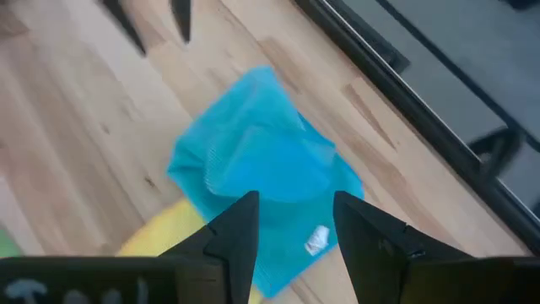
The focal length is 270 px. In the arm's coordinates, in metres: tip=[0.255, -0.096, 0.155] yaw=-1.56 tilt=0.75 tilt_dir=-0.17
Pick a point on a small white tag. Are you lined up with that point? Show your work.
Small white tag: pixel (317, 241)
Going straight down, the gripper lands at: (252, 236)
Offset right in the picture: about 0.062 m
Offset up in the picture: about -0.005 m
Picture right, in the arm's axes = (cos(yaw), sin(yaw)) = (cos(-1.56), sin(-1.56)) = (0.011, -1.000)
Picture up, in the arm's axes = (-sin(yaw), cos(yaw)) = (1.000, 0.011)
Move = offset right * picture right + offset up * picture up = 0.062 * (0.011, -1.000) + (-0.005) * (1.000, 0.011) = (-0.004, -0.062) m
New position = tip + move = (0.255, -0.096) + (-0.004, -0.062) = (0.251, -0.158) m
Distance to move = sqrt((-0.004)^2 + (-0.062)^2) = 0.062 m
Lined up (within 0.02 m)? 0.062 >= 0.02, so no
